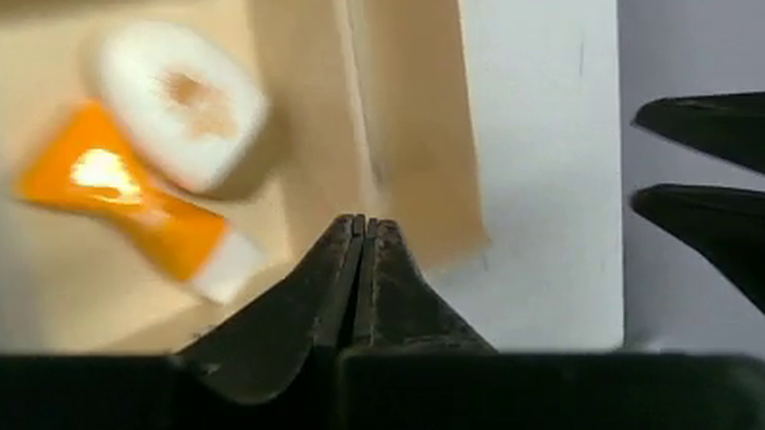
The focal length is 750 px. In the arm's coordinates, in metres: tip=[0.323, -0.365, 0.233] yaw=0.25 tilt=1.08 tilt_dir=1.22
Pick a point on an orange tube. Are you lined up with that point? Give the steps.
Orange tube: at (87, 171)
Where the gripper would land if lowered straight down: (5, 167)
Gap right in the picture ≈ 0.024 m
Gap up in the picture ≈ -0.002 m
Picture right, in the arm's axes = (cos(yaw), sin(yaw)) = (cos(0.25), sin(0.25)) = (0.969, 0.247)
Picture up, in the arm's axes = (-sin(yaw), cos(yaw)) = (-0.247, 0.969)
Move = gap right × picture right + gap up × picture up = 0.024 × (0.969, 0.247) + (-0.002) × (-0.247, 0.969) = (0.024, 0.004) m
Target = tip + move = (0.323, -0.365) + (0.024, 0.004) = (0.347, -0.361) m
Distance to move = √(0.024² + 0.004²) = 0.024 m
Lined up (within 0.02 m)? 0.024 ≥ 0.02, so no
